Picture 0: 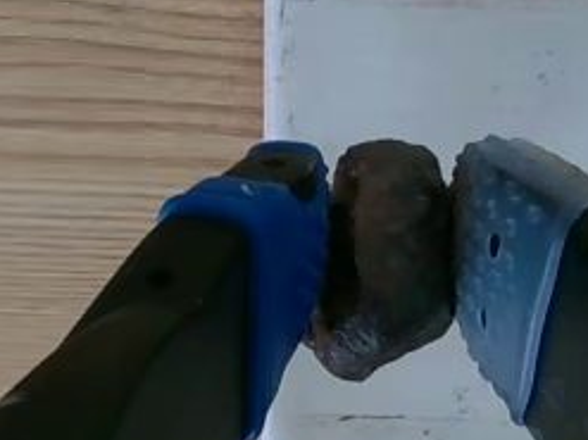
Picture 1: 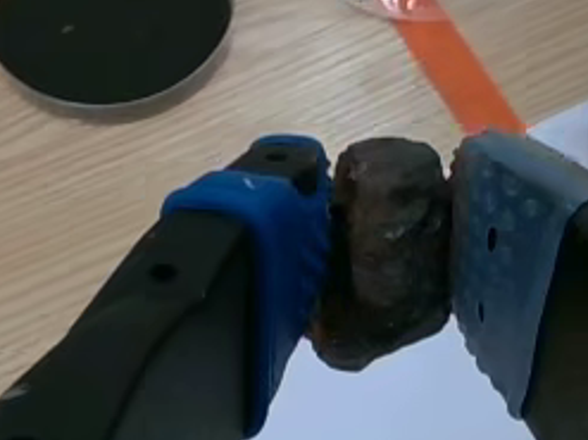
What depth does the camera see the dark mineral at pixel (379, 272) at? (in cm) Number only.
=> 13.2
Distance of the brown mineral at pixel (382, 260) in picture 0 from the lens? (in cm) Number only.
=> 13.2
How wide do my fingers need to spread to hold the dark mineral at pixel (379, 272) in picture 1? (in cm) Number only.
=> 1.7
